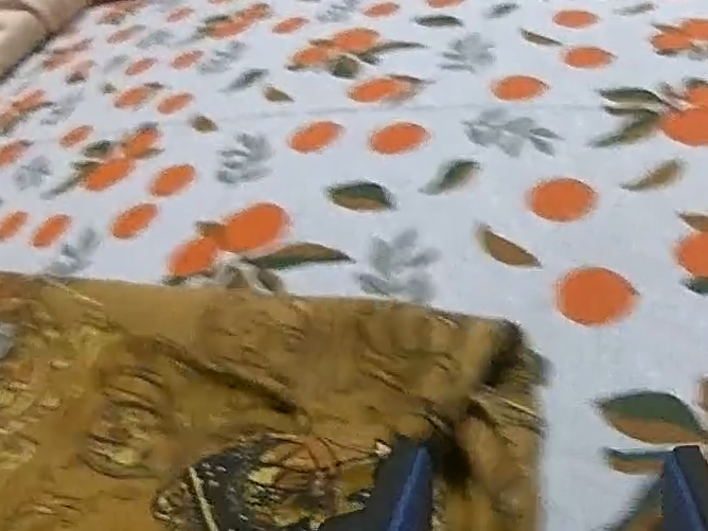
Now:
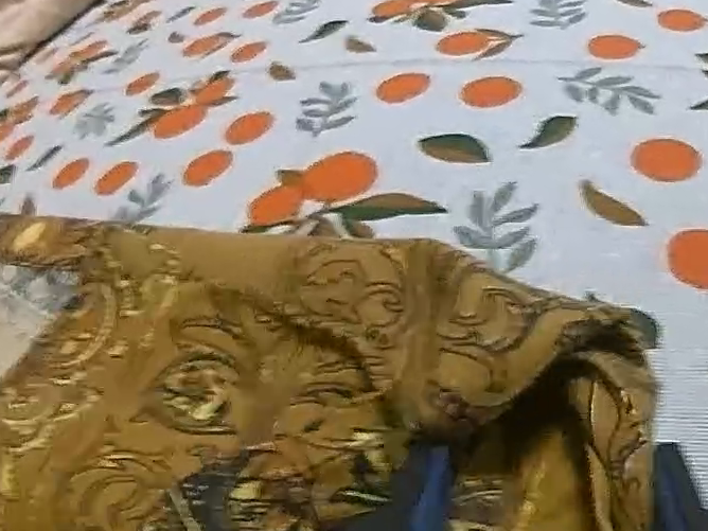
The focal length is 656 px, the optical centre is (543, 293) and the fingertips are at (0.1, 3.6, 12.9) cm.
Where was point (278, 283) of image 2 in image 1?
[195, 333]
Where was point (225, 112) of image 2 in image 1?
[151, 165]
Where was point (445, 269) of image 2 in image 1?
[348, 314]
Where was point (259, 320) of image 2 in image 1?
[177, 369]
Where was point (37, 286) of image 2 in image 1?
out of view
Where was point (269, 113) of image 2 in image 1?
[192, 166]
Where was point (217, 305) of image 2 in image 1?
[139, 356]
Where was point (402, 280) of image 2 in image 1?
[308, 326]
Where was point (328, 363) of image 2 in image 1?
[239, 407]
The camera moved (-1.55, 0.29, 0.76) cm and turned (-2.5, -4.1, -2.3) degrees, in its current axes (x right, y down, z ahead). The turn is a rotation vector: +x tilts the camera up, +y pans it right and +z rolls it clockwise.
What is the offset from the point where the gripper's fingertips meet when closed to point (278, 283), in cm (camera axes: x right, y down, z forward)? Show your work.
Match in image 1: (195, 333)
Lens distortion: too large to triangulate
Depth ≈ 15.0 cm
Right of the camera ≈ -6.4 cm
Down from the camera ≈ -0.2 cm
From the fingertips = (right, down, depth) - fingertips = (-6.4, -0.2, 15.0) - (0.1, 3.6, 12.9) = (-6.5, -3.8, 2.1) cm
Would closing now pinch that exact spot? no
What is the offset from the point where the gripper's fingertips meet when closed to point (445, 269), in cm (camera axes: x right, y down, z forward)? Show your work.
Match in image 1: (348, 314)
Lens distortion: too large to triangulate
Depth ≈ 13.8 cm
Right of the camera = (x - centre x) × depth / focal length = (445 - 543) × 13.8 / 656 = -2.1 cm
Down from the camera = (y - centre y) × depth / focal length = (269 - 293) × 13.8 / 656 = -0.5 cm
From the fingertips = (right, down, depth) - fingertips = (-2.1, -0.5, 13.8) - (0.1, 3.6, 12.9) = (-2.2, -4.1, 0.9) cm
Would closing now pinch that exact spot? no
